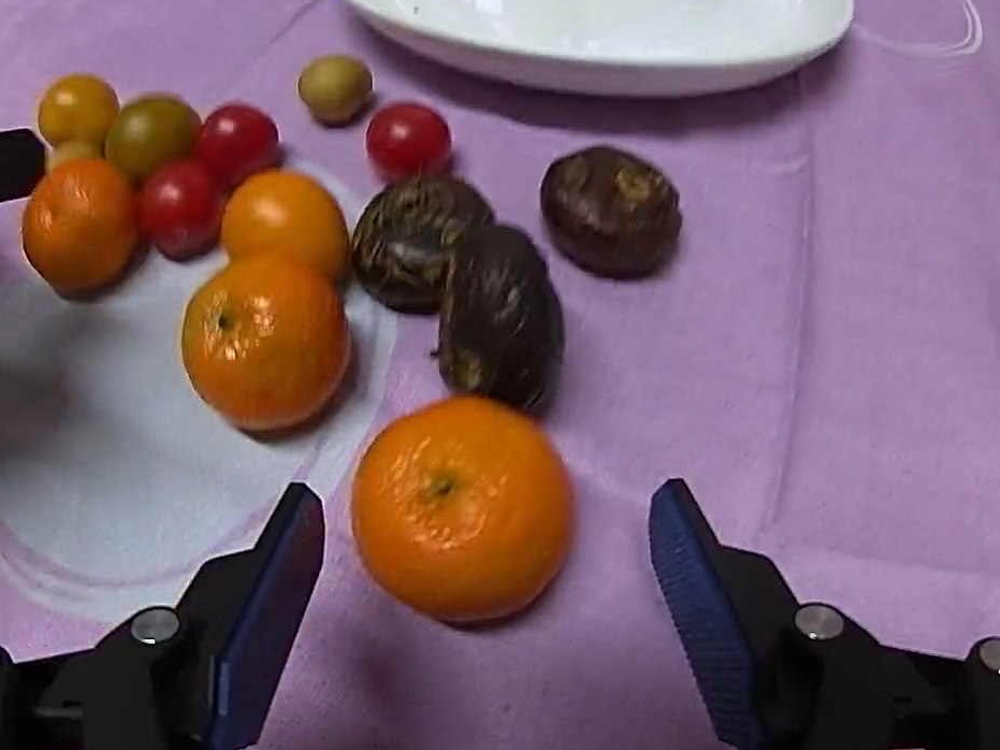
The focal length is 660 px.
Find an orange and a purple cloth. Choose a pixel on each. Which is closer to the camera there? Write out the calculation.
Orange: at (460, 495), depth ≈ 11.5 cm
Purple cloth: at (950, 355), depth ≈ 16.3 cm
Compare the depths: 11.5 < 16.3
Closer: orange
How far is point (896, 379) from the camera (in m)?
0.160
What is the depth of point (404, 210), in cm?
18.1
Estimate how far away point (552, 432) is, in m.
0.161
